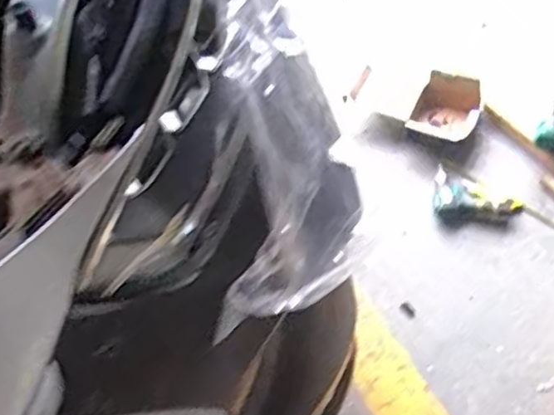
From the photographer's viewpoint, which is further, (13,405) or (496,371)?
(496,371)

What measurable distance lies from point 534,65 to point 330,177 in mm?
1495

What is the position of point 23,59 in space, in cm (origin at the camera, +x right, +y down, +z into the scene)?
(-24.6, -14.4, 67.0)

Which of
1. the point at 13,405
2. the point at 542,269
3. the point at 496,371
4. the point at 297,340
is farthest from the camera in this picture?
the point at 542,269

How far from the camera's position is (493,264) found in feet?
5.088

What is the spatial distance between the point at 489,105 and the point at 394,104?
266 millimetres

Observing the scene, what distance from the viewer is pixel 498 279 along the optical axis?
152.7cm

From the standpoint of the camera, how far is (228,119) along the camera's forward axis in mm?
690

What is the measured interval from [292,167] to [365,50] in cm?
125.5

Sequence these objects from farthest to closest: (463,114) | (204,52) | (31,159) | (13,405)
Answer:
(463,114), (204,52), (31,159), (13,405)

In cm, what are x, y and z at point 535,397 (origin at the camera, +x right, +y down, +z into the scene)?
(55.8, 41.0, 133.7)

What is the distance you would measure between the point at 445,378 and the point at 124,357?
99.0cm

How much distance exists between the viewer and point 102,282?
58.3 cm

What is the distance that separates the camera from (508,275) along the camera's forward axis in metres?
1.531

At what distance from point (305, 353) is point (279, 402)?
88 millimetres

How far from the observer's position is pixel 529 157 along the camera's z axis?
1.708m

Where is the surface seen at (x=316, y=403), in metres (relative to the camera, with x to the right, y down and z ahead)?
(0.057, 0.281, 0.912)

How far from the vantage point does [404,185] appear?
1.772 m

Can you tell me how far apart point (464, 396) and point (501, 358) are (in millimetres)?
129

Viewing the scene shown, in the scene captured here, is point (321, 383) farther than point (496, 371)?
No

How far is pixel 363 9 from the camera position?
2063 millimetres

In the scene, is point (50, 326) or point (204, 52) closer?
point (50, 326)

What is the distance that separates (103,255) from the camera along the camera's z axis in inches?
23.01
